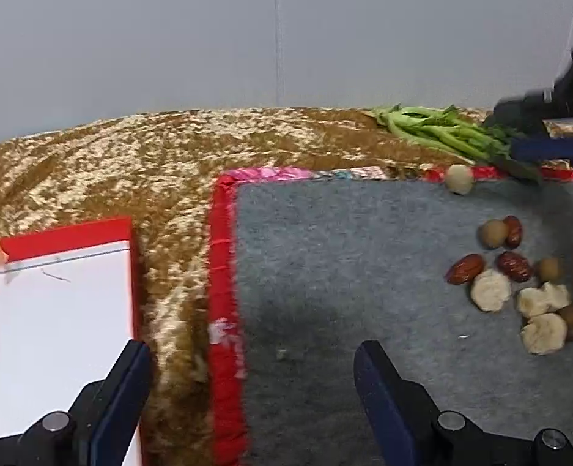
Q: From the spot at pixel <216, 218>, how far is the spot at pixel <51, 308> in cm? Leave out the unit.
A: 13.1
Q: Who is nearer to the camera, the spot at pixel <354, 261> or the spot at pixel <95, 174>?
A: spot at pixel <354, 261>
Q: Is the separation between the spot at pixel <216, 218> and the camera under 40 cm?
A: Yep
Q: The spot at pixel <18, 255> or the spot at pixel <188, 411>: which one is nearer the camera?
A: spot at pixel <188, 411>
Q: Which one is closer to the lens, the spot at pixel <51, 308> or the spot at pixel <173, 165>, in this image?
A: spot at pixel <51, 308>
